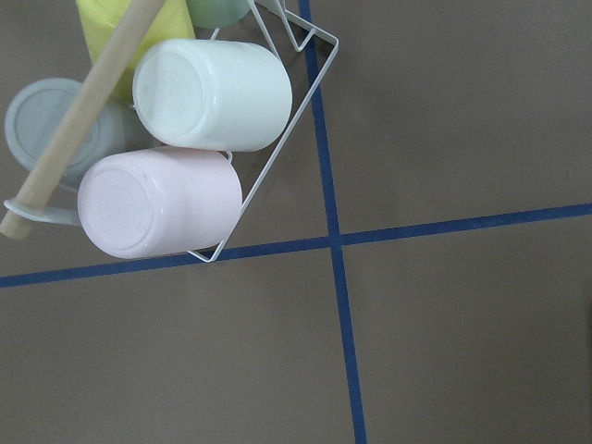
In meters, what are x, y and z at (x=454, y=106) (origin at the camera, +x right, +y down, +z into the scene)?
(0.138, -0.103, 0.376)

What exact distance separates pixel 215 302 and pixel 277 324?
0.190ft

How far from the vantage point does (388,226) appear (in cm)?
37.6

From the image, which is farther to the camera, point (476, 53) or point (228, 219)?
point (476, 53)

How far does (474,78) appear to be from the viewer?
37.6 cm

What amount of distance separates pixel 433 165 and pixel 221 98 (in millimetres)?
214

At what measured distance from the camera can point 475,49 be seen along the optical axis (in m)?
0.376

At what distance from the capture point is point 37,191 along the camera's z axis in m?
0.221

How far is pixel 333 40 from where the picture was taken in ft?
1.247

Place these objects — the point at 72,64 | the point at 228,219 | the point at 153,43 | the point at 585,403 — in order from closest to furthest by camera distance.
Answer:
the point at 153,43, the point at 228,219, the point at 585,403, the point at 72,64

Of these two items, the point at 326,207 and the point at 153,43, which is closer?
the point at 153,43

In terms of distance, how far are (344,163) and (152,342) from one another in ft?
0.773

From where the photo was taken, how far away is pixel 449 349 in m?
0.368

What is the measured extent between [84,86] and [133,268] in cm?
20.5

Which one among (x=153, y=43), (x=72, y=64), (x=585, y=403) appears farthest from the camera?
(x=72, y=64)

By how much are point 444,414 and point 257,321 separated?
0.586 feet

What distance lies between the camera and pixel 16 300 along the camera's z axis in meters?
0.397

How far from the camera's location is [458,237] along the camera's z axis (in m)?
0.372

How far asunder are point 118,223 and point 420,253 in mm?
249

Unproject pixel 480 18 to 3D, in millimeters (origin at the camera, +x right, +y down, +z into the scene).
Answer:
(162, -182, 377)

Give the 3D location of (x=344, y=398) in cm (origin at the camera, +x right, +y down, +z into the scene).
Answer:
(4.2, 15.1, 37.3)

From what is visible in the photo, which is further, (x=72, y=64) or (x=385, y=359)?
(x=72, y=64)

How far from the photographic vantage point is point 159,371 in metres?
0.386
